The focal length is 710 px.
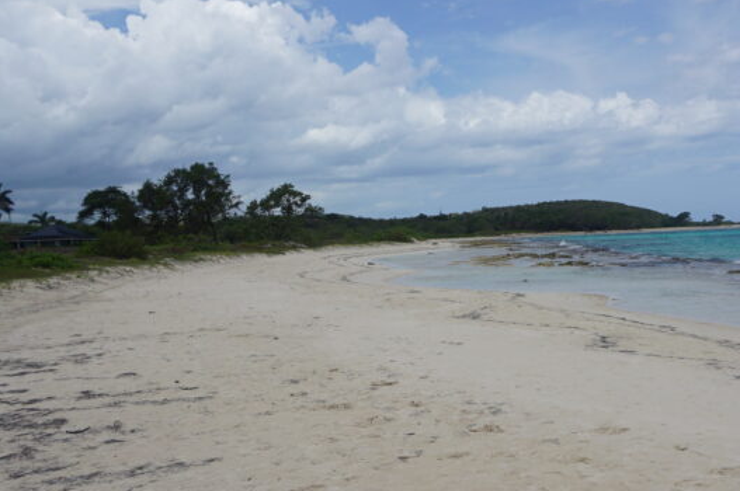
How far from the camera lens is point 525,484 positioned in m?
5.06

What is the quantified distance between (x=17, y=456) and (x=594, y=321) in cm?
1174

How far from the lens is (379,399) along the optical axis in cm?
788

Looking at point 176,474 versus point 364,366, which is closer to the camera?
point 176,474

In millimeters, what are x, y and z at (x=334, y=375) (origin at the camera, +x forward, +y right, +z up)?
(9295, -412, -1686)

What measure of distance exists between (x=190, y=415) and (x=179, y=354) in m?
4.10

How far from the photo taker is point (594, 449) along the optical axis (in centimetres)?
573

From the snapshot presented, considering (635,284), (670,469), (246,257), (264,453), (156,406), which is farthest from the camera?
(246,257)

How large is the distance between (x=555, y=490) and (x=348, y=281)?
27.4 m

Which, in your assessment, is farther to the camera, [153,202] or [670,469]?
[153,202]

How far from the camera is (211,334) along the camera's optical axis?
13692mm

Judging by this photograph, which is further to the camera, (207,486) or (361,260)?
(361,260)

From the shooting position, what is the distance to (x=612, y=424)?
6445 mm

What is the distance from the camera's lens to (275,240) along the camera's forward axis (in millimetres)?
78887

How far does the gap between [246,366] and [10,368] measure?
362 centimetres

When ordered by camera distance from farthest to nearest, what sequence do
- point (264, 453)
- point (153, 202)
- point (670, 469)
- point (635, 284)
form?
point (153, 202) > point (635, 284) > point (264, 453) > point (670, 469)

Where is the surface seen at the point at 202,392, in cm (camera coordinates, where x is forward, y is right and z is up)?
(865, -188, -172)

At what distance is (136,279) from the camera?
1334 inches

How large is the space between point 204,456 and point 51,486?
1087 millimetres

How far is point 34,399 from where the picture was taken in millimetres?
8917

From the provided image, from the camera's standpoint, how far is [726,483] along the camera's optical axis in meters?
4.77

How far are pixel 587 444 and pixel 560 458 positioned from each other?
0.45 metres

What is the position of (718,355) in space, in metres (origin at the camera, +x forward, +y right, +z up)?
(10.57, 5.56, -1.77)
